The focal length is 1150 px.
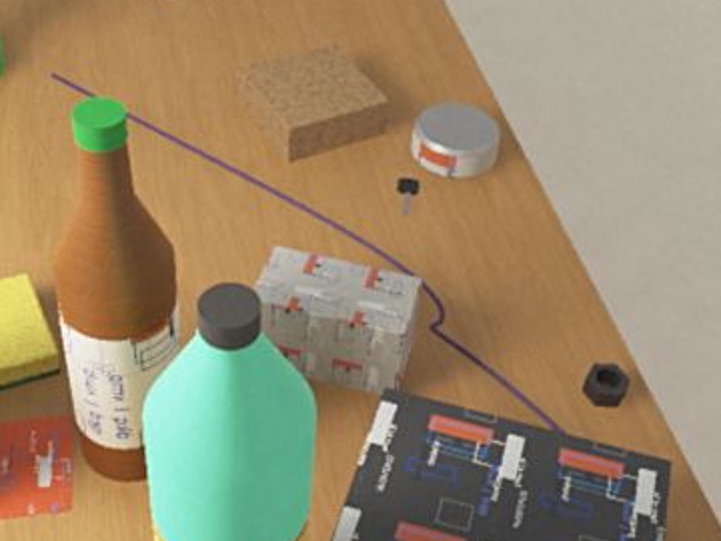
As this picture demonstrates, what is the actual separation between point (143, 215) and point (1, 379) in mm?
250

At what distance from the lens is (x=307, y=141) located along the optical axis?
110.7cm

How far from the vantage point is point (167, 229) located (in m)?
1.035

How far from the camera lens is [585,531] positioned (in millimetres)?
758

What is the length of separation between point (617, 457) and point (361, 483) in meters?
0.183

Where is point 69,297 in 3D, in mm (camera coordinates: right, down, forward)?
(-180, 17, 719)

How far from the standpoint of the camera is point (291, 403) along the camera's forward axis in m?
0.575

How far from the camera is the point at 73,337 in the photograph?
74.6cm

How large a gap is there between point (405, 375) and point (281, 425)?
0.367m

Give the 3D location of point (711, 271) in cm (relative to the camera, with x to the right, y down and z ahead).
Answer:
(61.3, 0.2, 197.5)

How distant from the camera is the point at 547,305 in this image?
99.7 cm

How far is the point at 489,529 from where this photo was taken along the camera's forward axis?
75.5 cm

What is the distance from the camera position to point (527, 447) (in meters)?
0.805

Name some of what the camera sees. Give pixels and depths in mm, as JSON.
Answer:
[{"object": "nut", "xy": [607, 377], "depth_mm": 932}, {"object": "bottle", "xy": [113, 297], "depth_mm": 709}]
